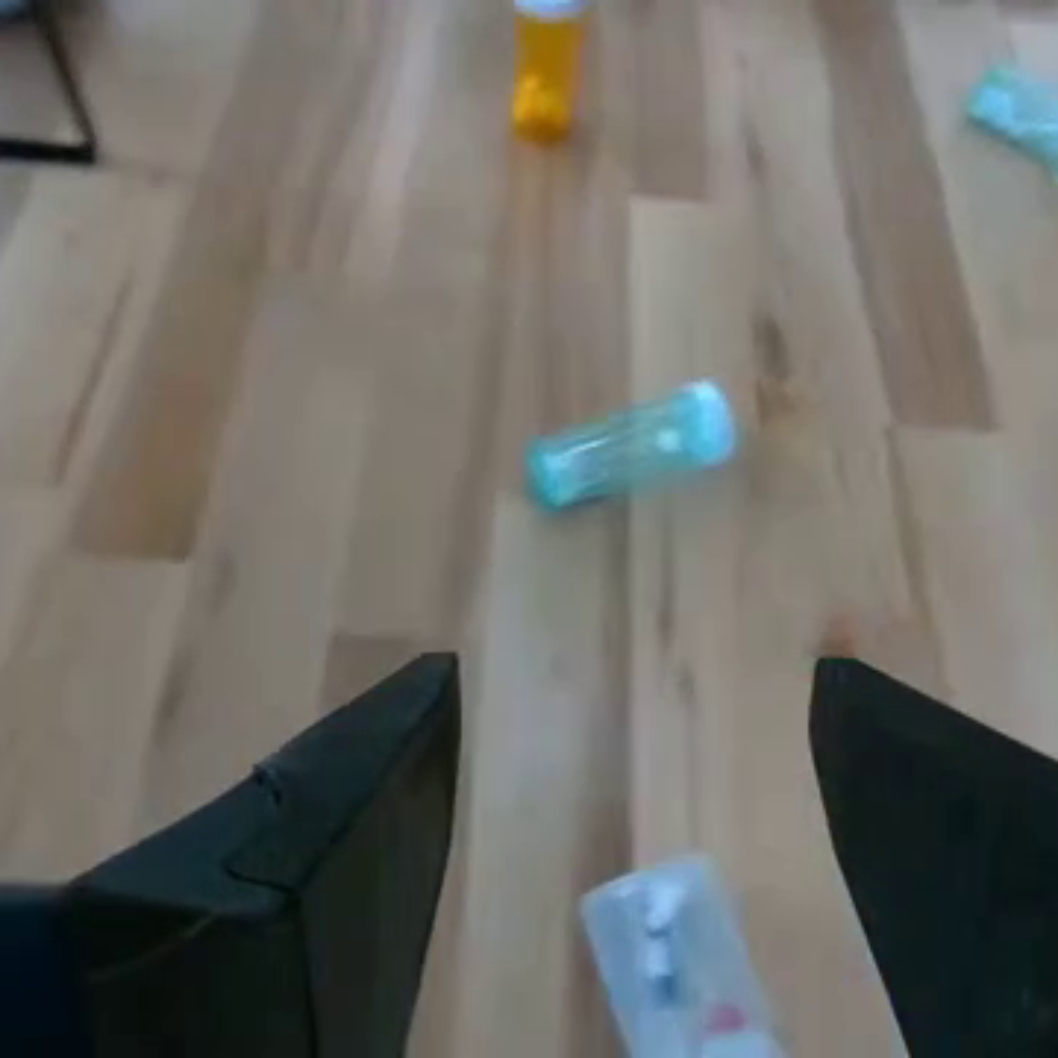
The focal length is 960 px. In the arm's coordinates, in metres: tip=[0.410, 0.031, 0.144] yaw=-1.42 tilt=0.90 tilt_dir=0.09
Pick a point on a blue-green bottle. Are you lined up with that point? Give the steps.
Blue-green bottle: at (633, 445)
Spot straight below the gripper: (560, 931)
Error right in the picture ~ 0.021 m
Error up in the picture ~ 0.141 m
Picture right, in the arm's axes = (cos(yaw), sin(yaw)) = (cos(-1.42), sin(-1.42)) = (0.150, -0.989)
Picture up, in the arm's axes = (-sin(yaw), cos(yaw)) = (0.989, 0.150)
Move = error right * picture right + error up * picture up = 0.021 * (0.150, -0.989) + 0.141 * (0.989, 0.150) = (0.143, 0.000) m
New position = tip + move = (0.410, 0.031) + (0.143, 0.000) = (0.553, 0.031) m
Length of the move = sqrt(0.143**2 + 0.000**2) = 0.143 m
Lined up (within 0.02 m)? 0.143 >= 0.02, so no
